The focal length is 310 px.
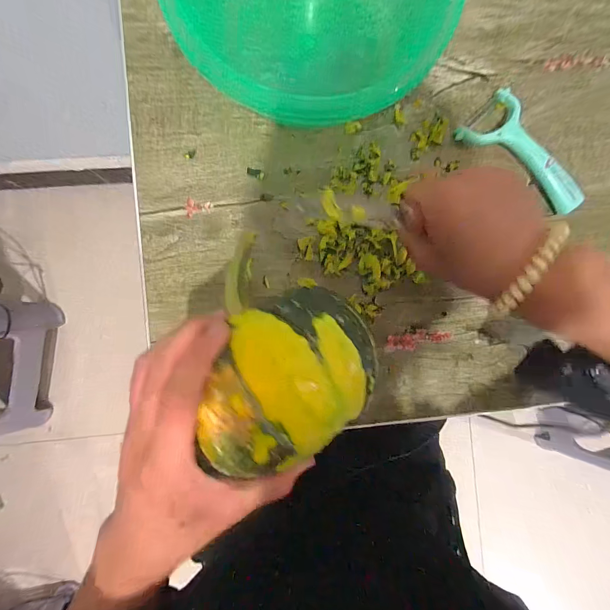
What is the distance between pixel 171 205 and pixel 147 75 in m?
0.132

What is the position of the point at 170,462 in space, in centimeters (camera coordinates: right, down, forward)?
(-6.7, 7.8, 15.3)

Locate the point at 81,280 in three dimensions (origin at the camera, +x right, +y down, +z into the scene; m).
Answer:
(-0.769, -0.084, 1.062)

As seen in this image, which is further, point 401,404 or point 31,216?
point 31,216

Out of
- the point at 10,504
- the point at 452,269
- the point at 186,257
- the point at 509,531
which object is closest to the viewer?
the point at 452,269

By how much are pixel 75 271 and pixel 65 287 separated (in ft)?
0.211

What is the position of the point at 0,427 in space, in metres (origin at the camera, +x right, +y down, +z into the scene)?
(-0.903, 0.363, 0.914)

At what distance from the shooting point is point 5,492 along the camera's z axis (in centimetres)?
98.0

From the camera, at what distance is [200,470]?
167 millimetres

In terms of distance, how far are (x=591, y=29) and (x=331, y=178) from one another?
12.56 inches

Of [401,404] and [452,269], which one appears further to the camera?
[401,404]

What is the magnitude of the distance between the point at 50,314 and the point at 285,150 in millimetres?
1070

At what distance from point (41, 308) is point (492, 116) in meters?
1.239

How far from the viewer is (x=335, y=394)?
0.175 metres

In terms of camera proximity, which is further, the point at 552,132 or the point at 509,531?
the point at 509,531

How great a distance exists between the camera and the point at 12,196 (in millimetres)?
1011

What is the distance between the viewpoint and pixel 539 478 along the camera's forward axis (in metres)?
0.370

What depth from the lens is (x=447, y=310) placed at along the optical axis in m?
0.314

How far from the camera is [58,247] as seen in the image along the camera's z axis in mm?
1027

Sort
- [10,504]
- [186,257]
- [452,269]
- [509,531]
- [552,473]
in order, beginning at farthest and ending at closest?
[10,504] > [509,531] > [552,473] > [186,257] > [452,269]

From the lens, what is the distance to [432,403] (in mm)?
311

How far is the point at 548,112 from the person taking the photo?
0.324m

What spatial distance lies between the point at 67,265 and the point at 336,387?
1.203 meters
